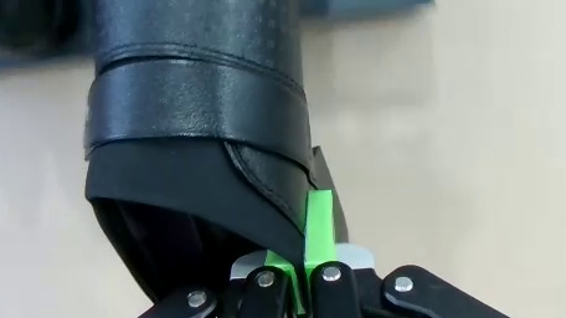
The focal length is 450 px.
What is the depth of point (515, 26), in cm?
35.6
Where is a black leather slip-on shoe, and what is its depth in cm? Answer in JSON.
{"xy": [201, 174], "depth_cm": 10.6}
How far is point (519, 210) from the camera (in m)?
0.340
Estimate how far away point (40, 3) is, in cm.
26.7
